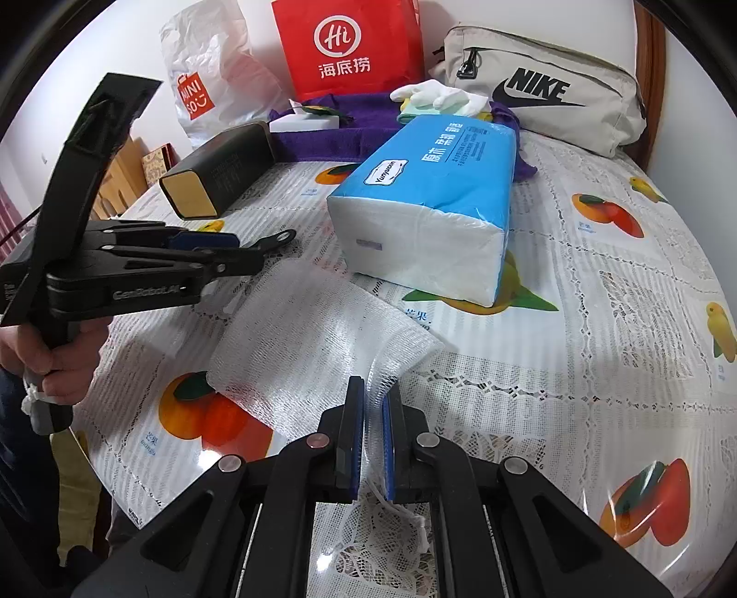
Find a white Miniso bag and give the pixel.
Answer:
(207, 87)

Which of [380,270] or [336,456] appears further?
[380,270]

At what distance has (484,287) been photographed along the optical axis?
0.135 meters

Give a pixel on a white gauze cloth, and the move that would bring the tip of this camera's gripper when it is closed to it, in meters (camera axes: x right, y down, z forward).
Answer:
(313,341), offset (-0.033, -0.022, 0.015)

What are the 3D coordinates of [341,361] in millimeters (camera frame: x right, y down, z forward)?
(-16, 24, 136)

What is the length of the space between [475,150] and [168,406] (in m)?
0.238

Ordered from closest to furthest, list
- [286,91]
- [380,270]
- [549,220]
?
[380,270]
[549,220]
[286,91]

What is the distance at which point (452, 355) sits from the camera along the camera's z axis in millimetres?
131

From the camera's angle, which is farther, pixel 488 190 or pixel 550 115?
pixel 550 115

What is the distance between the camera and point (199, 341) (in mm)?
156

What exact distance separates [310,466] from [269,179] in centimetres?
30.1

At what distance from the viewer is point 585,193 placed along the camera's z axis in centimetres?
20.6

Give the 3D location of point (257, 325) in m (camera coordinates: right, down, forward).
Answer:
(-0.066, 0.007, 0.151)

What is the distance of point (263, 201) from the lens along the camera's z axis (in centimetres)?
24.8

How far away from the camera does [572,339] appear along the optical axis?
0.125 metres

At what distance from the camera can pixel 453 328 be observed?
14.0 cm

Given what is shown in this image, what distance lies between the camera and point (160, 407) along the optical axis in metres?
0.130

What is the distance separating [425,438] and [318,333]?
0.087 metres

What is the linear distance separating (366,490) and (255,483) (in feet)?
0.181
